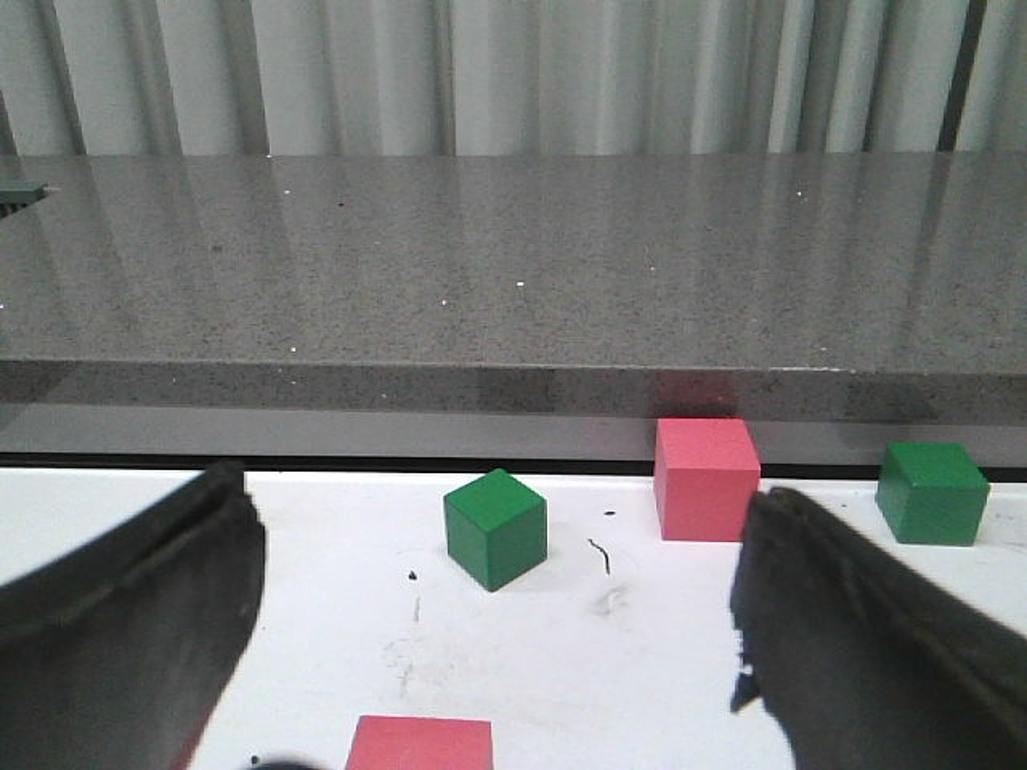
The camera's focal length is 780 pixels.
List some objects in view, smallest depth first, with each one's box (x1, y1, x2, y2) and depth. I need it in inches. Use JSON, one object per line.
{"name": "green block", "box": [444, 468, 547, 592], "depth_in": 18.9}
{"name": "green block", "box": [876, 443, 990, 545], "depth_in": 19.9}
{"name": "red block", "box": [655, 419, 761, 542], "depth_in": 19.9}

